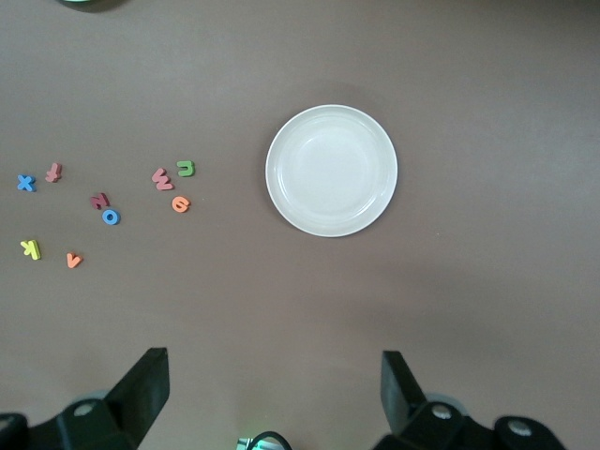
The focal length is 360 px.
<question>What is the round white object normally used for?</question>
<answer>It is a plate, normally used for serving or holding food.</answer>
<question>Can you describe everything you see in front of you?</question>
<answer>I see a round white plate on a plain surface, with a scattering of small colourful letter-shaped pieces to its left. Two black gripper fingers reach in from the bottom edge, with part of a dark cable between them. A bit of another object just shows at the top left edge.</answer>
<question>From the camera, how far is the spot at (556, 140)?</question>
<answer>roughly 21.6 inches</answer>
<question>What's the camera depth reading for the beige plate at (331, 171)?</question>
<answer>roughly 22.3 inches</answer>
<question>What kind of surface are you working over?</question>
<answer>A plain, smooth greyish-brown surface</answer>
